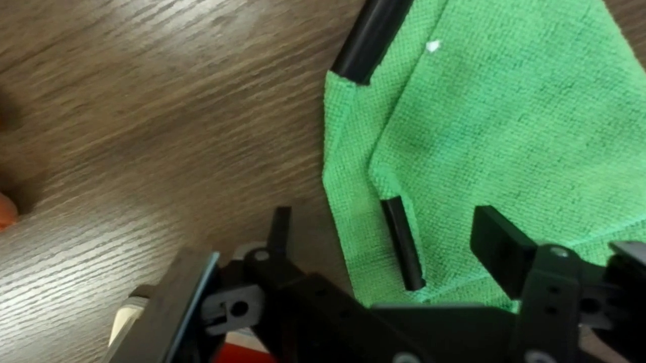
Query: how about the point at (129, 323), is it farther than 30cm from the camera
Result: no
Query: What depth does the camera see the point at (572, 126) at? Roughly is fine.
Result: Estimated at 16cm.
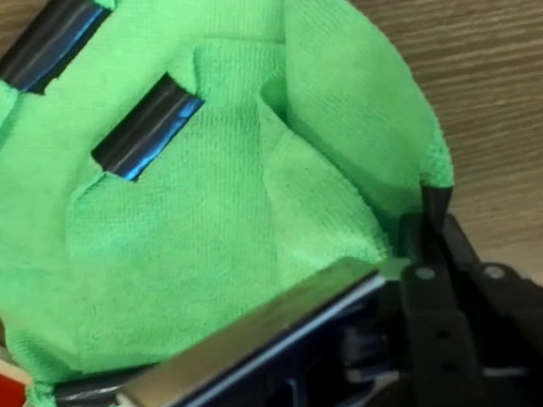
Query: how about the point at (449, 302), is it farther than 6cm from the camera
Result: yes
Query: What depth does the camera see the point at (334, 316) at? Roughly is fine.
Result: Estimated at 11cm.
